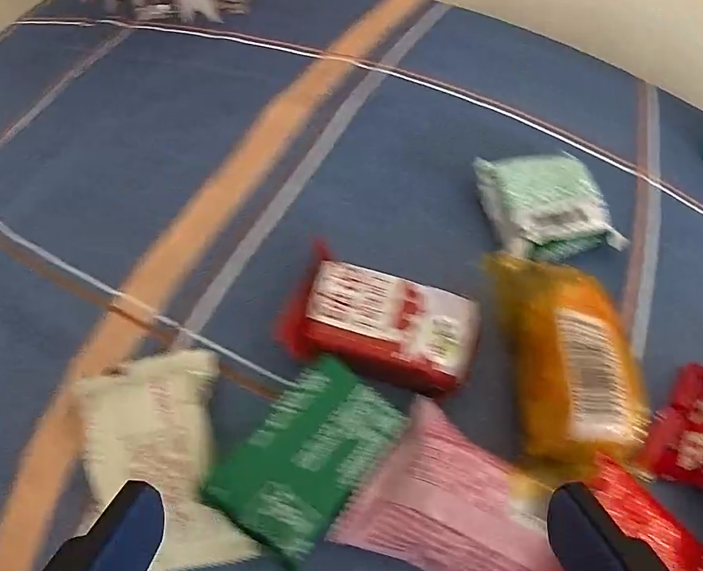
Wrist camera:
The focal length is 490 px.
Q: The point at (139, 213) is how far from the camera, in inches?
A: It's about 9.8 inches away.
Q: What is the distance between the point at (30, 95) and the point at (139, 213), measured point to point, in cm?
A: It comes to 20.1 centimetres.
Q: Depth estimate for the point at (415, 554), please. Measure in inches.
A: 5.8 inches from the camera.
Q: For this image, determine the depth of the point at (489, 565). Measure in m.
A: The point at (489, 565) sits about 0.140 metres away.
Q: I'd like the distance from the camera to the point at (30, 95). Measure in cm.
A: Depth: 31.6 centimetres.
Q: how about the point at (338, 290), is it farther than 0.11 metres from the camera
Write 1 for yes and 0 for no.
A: 1
